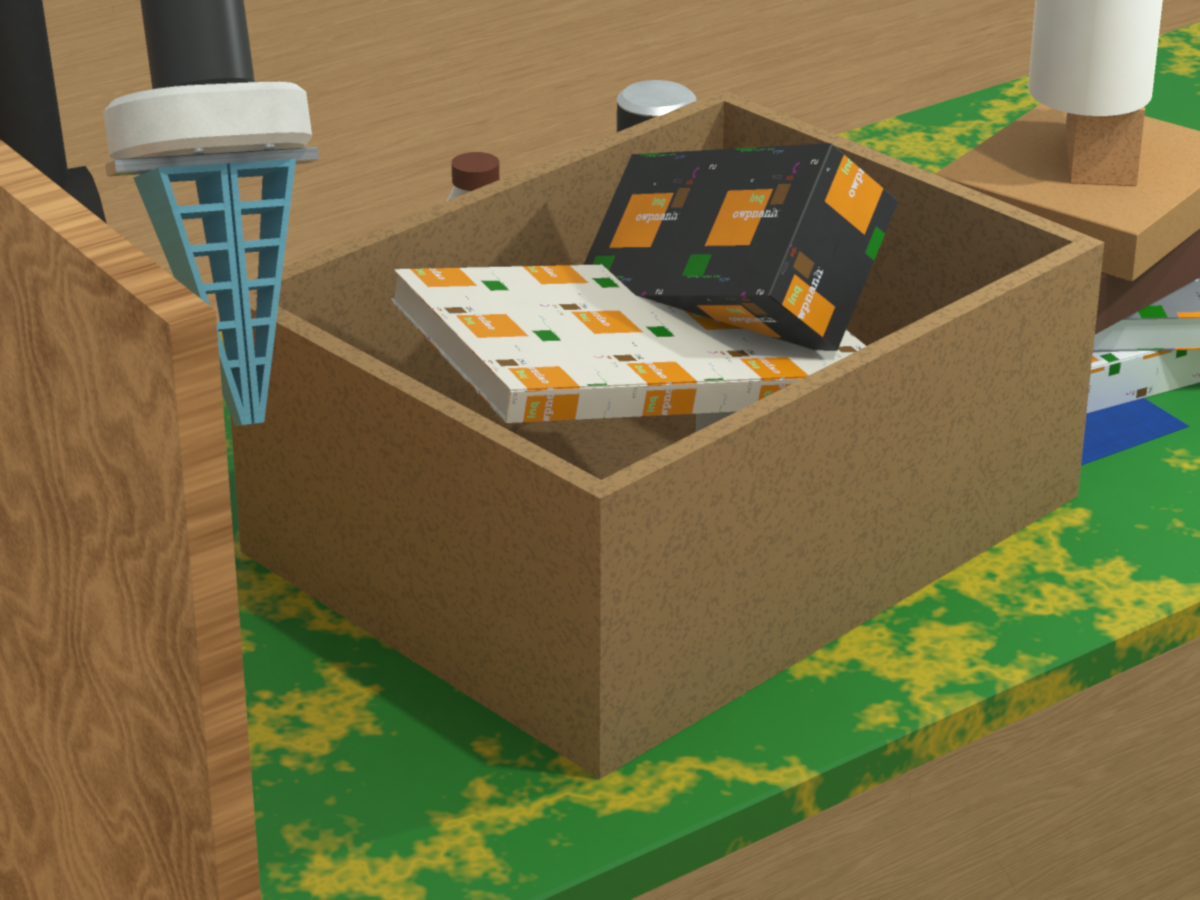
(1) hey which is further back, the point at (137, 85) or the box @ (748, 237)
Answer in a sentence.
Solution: My answer is the point at (137, 85).
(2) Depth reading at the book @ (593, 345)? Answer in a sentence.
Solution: It's about 5.0 feet away.
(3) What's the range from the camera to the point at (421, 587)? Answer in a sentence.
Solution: It's 5.0 feet away.
